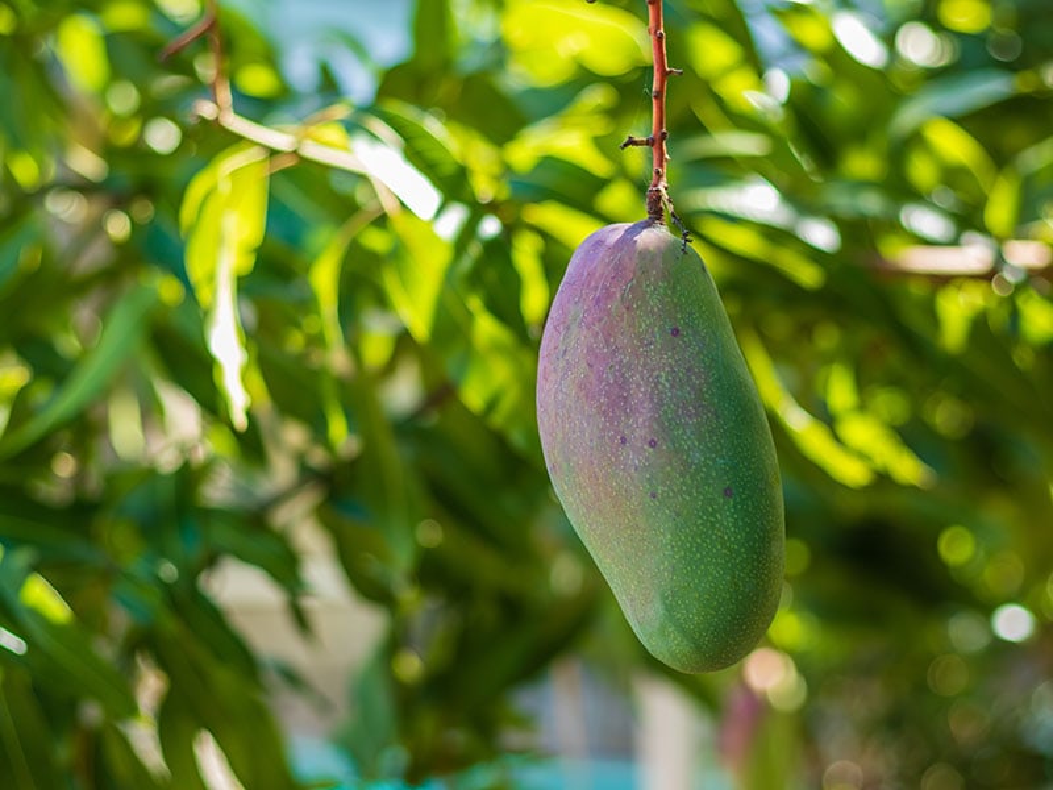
camera to the mango at pixel (664,445) distance pls
(Unit: cm) A rough figure will do. Answer in JSON. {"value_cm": 70}
What's the camera depth reading for the twig at pixel (296,146) (cm)? A rough figure will do. Answer in JSON. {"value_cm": 102}
How far is it from the twig at pixel (296,146) over to the green leaf at pixel (227,257) (cm)? A rough figure will do. Answer in JSON. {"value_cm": 7}
Any idea how far the point at (636,256) is from the mango at pixel (664,445) (cm)? A rough figure will do. Answer in JSON. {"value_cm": 7}
Which is closer: the point at (582,315), the green leaf at pixel (227,257)? Answer in JSON. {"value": "point at (582,315)"}
